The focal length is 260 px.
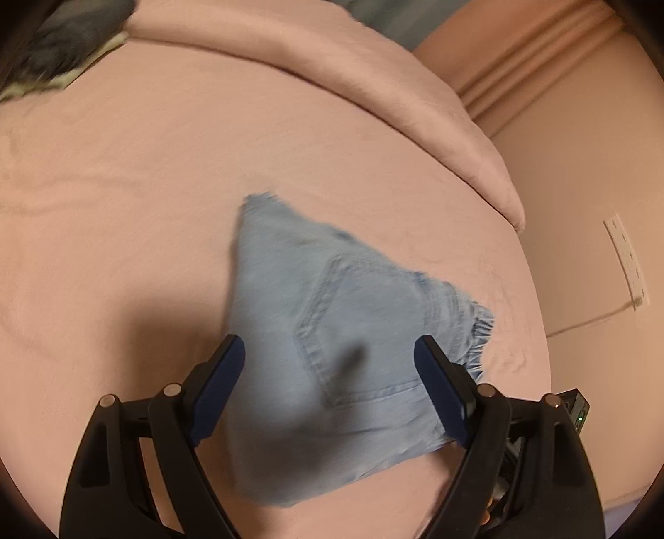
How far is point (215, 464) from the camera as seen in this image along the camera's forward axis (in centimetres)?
11.7

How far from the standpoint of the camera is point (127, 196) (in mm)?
148

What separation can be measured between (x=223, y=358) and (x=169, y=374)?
0.079 metres

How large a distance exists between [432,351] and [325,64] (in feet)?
1.543

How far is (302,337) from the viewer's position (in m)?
0.147

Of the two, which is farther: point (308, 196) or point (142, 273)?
point (308, 196)

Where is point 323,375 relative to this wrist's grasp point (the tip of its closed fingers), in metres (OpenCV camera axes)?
(-0.003, 0.025, 0.011)

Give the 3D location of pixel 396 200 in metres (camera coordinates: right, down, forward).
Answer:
(0.093, -0.100, 0.339)

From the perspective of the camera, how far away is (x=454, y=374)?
77mm

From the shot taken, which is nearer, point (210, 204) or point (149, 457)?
point (149, 457)

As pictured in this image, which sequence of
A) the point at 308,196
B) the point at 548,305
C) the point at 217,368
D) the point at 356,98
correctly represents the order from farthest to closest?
1. the point at 548,305
2. the point at 356,98
3. the point at 308,196
4. the point at 217,368

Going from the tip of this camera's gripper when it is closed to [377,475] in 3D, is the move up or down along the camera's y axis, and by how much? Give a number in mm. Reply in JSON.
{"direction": "down", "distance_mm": 143}

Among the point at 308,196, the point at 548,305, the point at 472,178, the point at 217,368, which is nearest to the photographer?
the point at 217,368

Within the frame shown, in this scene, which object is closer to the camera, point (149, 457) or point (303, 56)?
point (149, 457)

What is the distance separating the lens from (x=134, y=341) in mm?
124

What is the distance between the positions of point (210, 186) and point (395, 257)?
0.683 ft

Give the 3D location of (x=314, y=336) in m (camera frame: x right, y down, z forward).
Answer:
(-0.009, 0.038, 0.150)

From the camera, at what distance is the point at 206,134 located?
20.9cm

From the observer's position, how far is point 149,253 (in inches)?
5.85

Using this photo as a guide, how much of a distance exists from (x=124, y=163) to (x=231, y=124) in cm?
12.7

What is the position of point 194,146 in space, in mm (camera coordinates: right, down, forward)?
(-128, -119, 197)

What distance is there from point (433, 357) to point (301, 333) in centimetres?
8.1

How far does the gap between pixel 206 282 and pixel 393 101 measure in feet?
1.555

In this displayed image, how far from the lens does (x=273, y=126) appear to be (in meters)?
0.268

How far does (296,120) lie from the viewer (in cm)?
29.6

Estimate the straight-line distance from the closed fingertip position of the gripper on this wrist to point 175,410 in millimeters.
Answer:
86

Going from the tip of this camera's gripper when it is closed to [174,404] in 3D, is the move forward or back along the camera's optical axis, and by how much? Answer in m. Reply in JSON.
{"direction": "back", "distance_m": 0.072}
